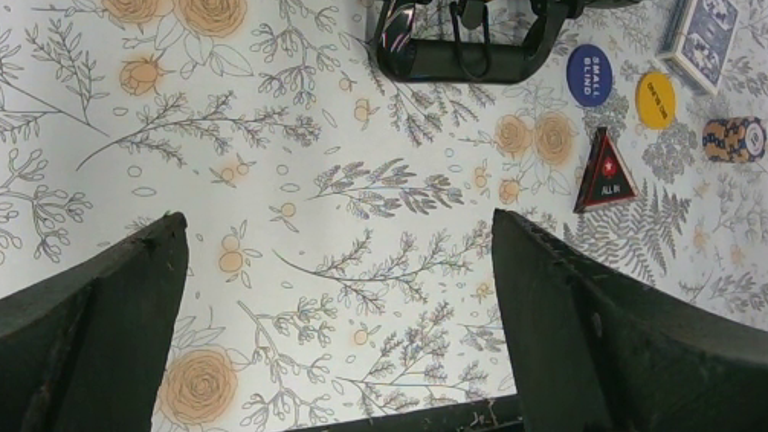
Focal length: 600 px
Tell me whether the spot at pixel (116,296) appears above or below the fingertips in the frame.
below
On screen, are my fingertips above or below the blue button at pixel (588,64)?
below
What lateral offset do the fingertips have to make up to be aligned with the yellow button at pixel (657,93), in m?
right 0.262
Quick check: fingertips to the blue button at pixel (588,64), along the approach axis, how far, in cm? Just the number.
26.1
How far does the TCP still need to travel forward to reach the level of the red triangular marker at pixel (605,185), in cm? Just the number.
19.0
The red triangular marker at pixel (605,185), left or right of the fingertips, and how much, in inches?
right 7.9
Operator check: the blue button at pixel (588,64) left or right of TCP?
right
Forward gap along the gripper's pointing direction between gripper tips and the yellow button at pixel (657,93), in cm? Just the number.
27.2
